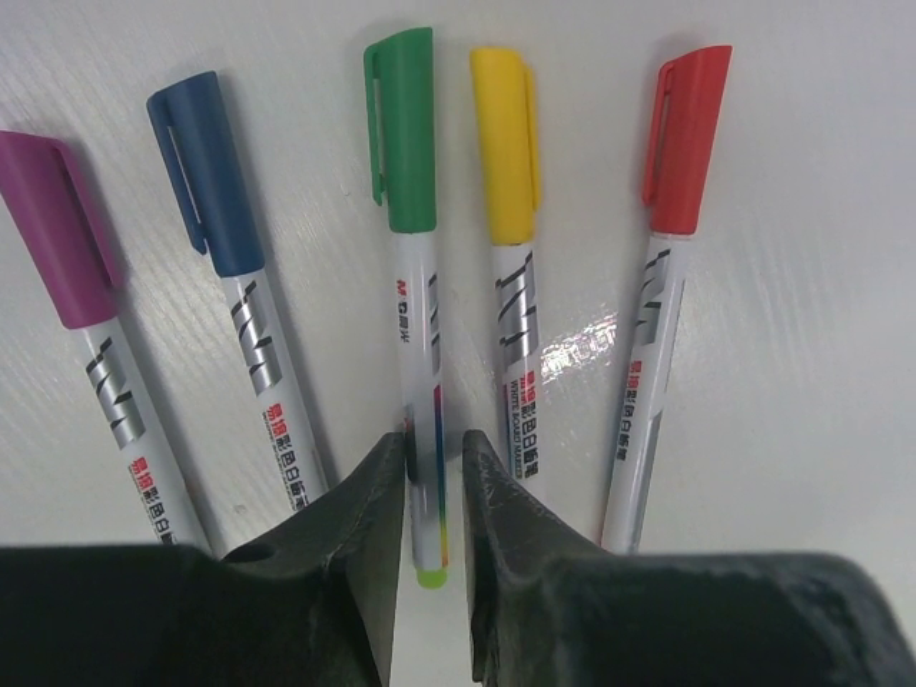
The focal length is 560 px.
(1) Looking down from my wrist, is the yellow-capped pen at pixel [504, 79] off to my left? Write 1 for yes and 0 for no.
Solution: 0
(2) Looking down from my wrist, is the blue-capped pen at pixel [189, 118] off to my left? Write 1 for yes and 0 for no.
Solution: 1
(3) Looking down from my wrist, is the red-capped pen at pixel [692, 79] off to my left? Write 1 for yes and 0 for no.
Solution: 0
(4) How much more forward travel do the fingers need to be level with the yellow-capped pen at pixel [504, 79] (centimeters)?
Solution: About 4 cm.
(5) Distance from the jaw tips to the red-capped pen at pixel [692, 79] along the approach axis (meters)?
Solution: About 0.04 m.
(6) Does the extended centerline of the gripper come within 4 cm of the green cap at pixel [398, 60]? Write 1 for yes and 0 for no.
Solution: 0
